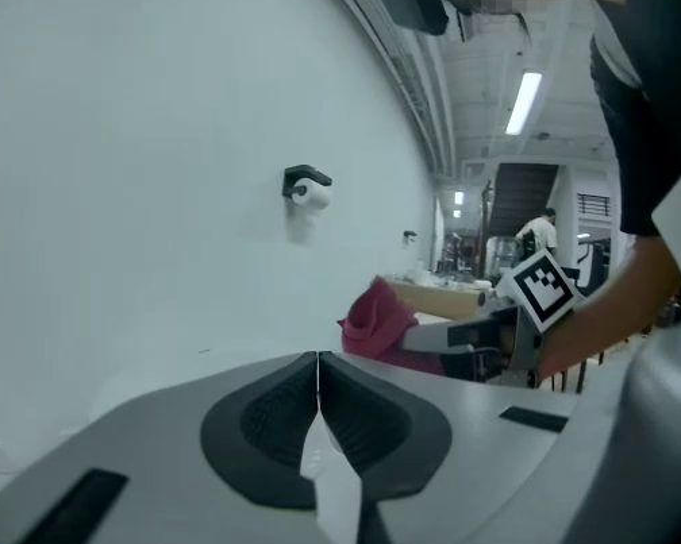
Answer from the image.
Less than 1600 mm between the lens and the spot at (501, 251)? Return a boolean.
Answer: false
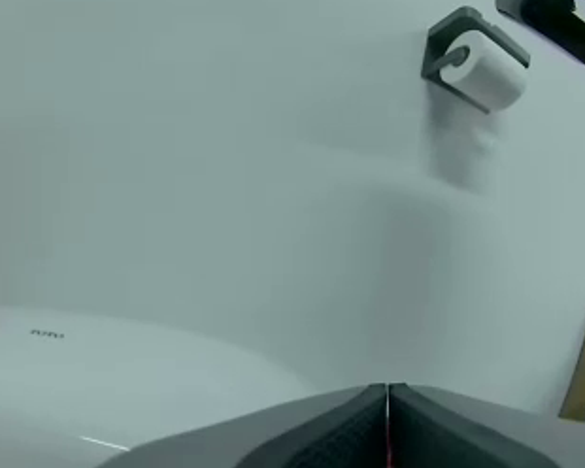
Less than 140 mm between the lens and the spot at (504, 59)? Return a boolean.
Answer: false
